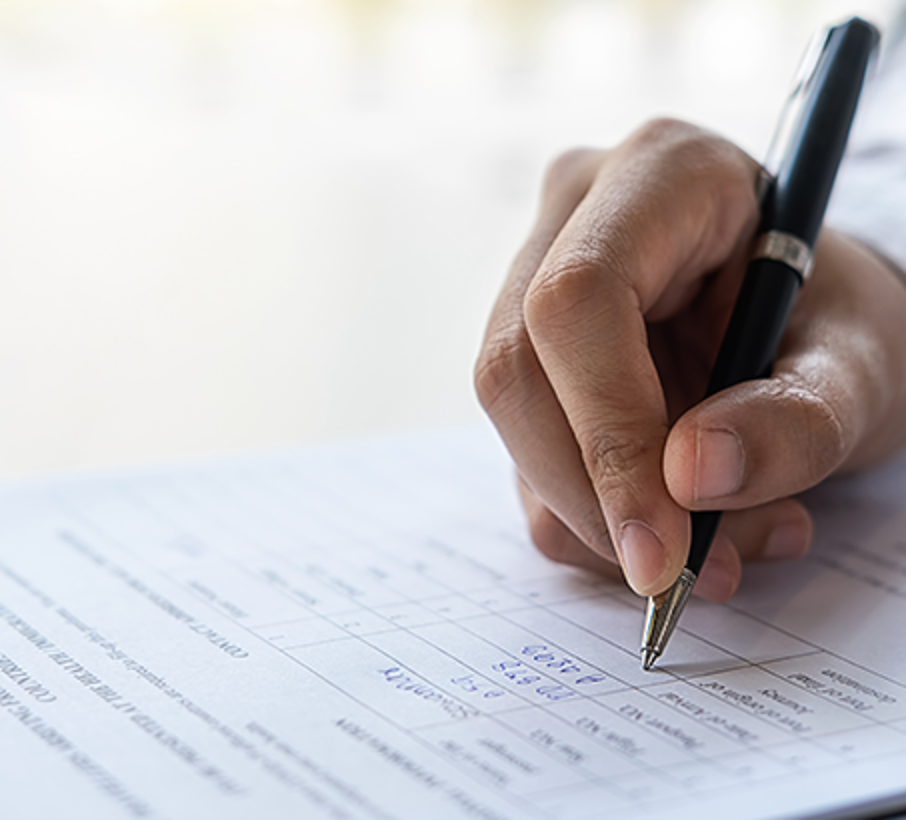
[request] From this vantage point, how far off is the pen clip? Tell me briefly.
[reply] Close to 13.2 in.
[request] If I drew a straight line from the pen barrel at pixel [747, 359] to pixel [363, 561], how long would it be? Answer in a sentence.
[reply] I get 3.4 in.
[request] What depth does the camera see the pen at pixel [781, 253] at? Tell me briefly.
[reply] About 12.1 in from the camera.
